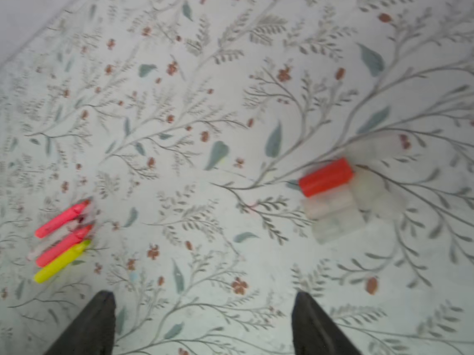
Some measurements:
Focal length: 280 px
Q: Distance of the red cap located at x=332, y=175 from the lens, in mm?
A: approx. 207 mm
Q: Project the fingertip-to-pink pen located at x=74, y=238 vector onto the approach axis: how long is it, in mm?
A: approx. 215 mm
Q: how far is the yellow pen located at x=49, y=271 away from the gripper tips
Answer in mm.
A: approx. 370 mm
Q: What's the lateral misalignment of the red-pink pen located at x=77, y=209 relative to the jaws, in mm?
A: left by 166 mm
Q: Lateral offset direction of the red cap located at x=332, y=175 relative to the TCP: left or right?
A: right
